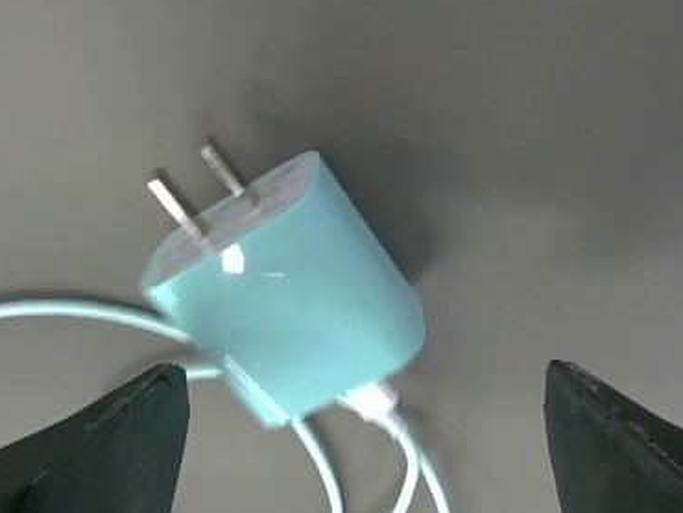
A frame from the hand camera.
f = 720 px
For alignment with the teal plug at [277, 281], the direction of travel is left.
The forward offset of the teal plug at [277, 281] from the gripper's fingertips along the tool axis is 0.006 m.
